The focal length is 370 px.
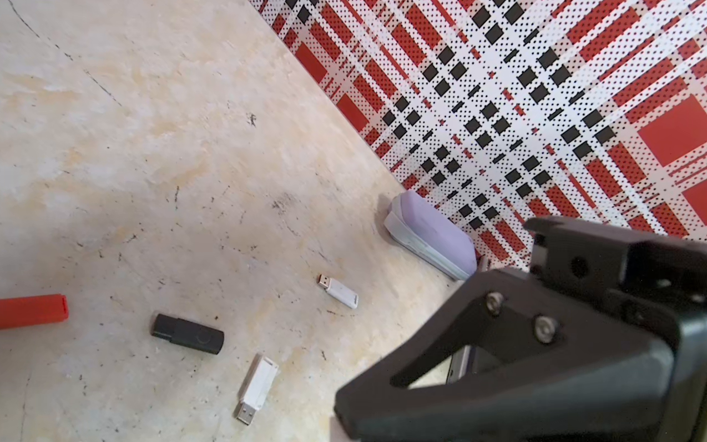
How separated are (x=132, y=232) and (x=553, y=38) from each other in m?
0.605

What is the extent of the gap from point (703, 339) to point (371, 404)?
0.087 meters

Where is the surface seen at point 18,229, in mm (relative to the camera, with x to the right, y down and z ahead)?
(-233, 6, 253)

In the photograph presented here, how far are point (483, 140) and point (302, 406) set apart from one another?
526 millimetres

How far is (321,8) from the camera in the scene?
2.275 feet

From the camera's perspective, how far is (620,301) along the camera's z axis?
0.106m

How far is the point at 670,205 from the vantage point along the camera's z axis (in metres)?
0.603

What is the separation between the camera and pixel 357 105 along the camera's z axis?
73.5 cm

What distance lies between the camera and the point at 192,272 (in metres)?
0.322

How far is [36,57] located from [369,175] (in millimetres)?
417

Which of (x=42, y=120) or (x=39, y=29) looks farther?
(x=39, y=29)

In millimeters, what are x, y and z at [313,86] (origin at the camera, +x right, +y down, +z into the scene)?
(-67, -203, 642)

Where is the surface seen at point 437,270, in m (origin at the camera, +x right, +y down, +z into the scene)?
(0.134, 0.076, 0.599)

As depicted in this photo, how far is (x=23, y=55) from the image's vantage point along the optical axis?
327 mm

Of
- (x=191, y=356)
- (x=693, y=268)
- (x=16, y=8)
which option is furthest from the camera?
(x=16, y=8)

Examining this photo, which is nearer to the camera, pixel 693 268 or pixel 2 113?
pixel 693 268

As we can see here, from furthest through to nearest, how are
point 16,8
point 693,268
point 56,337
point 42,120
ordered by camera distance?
point 16,8
point 42,120
point 56,337
point 693,268

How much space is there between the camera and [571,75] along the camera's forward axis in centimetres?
59.1

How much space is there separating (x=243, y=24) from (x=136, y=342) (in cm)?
49.1

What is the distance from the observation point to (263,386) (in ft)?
0.999

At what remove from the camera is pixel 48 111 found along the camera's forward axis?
315mm

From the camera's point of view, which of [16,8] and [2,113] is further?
[16,8]

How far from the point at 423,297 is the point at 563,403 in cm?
45.0
